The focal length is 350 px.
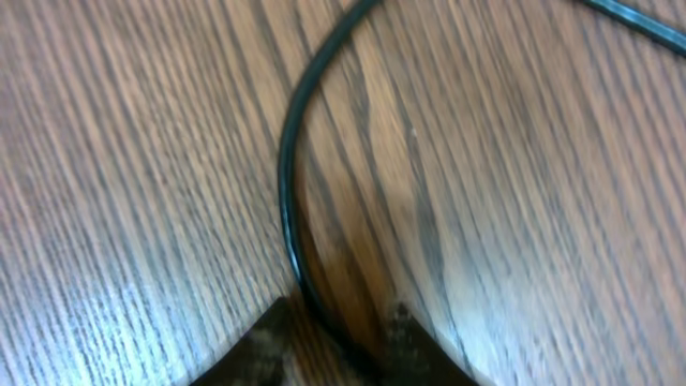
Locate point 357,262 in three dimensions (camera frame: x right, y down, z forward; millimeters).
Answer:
(4, 20, 101)

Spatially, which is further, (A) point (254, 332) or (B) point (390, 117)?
(B) point (390, 117)

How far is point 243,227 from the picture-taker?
0.329 ft

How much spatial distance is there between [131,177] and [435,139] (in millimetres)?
89

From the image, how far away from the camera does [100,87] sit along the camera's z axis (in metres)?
0.099

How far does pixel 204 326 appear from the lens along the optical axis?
0.326ft

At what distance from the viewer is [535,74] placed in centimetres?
10.4

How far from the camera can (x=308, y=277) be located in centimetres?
9.9

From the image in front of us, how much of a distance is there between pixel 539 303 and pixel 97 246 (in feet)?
0.427

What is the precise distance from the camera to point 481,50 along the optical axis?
0.103 meters

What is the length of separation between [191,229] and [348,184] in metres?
0.047

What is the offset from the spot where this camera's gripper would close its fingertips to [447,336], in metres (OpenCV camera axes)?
(0.031, 0.008, 0.006)

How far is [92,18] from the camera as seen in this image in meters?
0.099

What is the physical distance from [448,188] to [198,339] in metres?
0.084

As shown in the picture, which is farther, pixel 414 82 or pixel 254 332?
pixel 414 82

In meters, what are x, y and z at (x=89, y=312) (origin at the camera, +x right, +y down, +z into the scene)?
(-0.072, 0.034, 0.098)

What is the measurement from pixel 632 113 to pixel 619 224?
0.034 m

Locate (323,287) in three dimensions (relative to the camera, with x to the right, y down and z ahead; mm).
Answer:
(-6, 27, 100)

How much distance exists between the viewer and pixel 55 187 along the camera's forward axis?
0.323 feet

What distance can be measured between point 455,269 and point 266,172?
0.062 metres

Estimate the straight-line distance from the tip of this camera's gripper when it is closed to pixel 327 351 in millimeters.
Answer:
12

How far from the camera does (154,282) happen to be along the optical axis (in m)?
0.099

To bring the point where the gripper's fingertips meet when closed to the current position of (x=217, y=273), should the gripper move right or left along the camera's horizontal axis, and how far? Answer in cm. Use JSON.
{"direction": "left", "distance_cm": 3.5}
